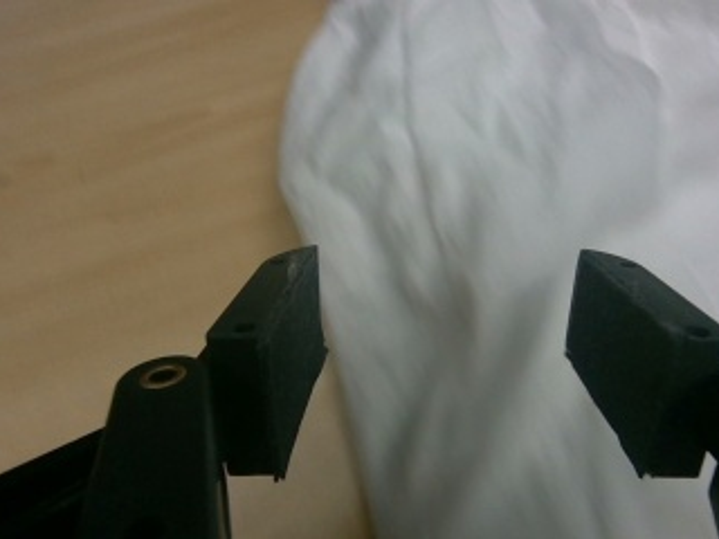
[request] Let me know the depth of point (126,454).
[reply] 5.8 centimetres.
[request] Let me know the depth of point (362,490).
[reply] 14.4 centimetres.
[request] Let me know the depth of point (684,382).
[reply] 6.7 centimetres.
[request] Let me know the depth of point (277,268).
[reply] 9.6 centimetres.
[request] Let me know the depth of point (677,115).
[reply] 21.1 centimetres.
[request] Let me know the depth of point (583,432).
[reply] 14.2 centimetres.
